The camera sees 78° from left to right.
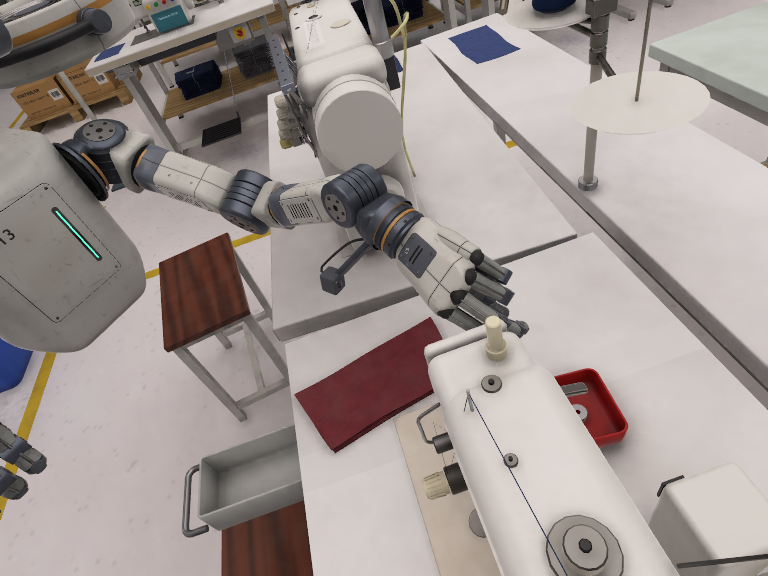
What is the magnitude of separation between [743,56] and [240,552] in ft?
4.95

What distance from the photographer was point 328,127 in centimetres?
61.2

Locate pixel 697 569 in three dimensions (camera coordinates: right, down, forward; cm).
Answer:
(23.0, 20.7, 34.6)

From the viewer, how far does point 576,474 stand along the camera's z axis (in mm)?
305

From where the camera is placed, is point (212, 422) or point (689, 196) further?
point (212, 422)

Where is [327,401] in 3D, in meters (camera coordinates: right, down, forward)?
(-0.081, 0.162, 0.674)

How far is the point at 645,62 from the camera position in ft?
8.55

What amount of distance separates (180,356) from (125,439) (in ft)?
1.97

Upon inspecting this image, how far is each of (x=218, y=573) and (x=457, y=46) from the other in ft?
5.52

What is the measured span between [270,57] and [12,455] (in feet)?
11.53

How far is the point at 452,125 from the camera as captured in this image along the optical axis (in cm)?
113.3

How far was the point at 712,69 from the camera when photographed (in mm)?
1080

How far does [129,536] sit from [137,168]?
1234 mm

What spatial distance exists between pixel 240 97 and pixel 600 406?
3.86 m

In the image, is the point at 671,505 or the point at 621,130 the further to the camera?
the point at 621,130

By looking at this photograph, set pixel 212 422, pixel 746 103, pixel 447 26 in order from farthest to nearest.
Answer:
pixel 447 26
pixel 212 422
pixel 746 103

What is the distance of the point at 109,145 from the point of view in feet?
2.43

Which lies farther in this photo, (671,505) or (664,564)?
(671,505)

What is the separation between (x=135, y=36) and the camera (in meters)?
2.66

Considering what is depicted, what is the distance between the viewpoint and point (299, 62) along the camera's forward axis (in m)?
0.69

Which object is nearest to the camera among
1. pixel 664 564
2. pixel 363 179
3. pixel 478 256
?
pixel 664 564

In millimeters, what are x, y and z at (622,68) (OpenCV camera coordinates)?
(1327, -1222, 2623)

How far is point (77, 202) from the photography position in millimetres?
729
